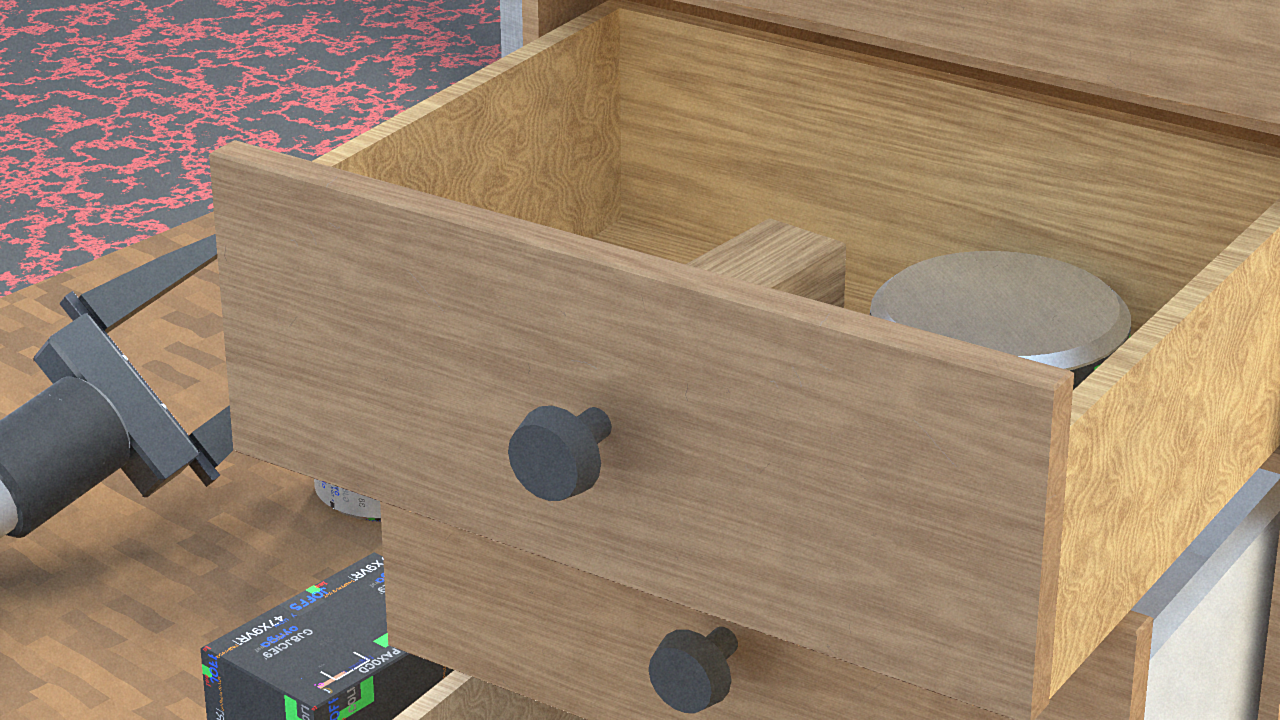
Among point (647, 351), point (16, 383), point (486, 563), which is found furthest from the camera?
point (16, 383)

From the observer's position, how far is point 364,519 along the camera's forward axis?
1567 mm

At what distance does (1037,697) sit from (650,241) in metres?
0.32

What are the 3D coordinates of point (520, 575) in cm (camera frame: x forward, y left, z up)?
(97.3, 4.1, -7.4)

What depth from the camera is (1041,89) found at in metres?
1.15

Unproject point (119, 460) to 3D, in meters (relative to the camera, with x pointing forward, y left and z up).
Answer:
(1.520, 0.279, -0.054)

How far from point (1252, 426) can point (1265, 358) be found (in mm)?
22

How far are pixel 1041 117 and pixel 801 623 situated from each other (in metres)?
0.23

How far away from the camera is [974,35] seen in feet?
2.96

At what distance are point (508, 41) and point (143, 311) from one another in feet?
1.41

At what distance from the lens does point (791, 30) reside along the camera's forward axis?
1.18 meters

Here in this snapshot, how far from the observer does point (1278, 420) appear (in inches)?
35.91

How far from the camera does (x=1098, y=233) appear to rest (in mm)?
956

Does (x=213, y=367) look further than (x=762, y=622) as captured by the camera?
Yes

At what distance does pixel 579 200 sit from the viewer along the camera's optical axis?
3.412 feet

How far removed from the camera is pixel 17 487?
1.47 meters

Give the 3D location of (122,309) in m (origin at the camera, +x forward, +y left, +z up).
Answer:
(1.557, 0.284, 0.028)

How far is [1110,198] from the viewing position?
3.111 ft

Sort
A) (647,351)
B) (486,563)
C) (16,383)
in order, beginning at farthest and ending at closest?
(16,383)
(486,563)
(647,351)

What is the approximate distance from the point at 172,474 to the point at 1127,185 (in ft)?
2.39

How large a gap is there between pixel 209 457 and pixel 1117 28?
0.80m

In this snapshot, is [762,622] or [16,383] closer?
[762,622]
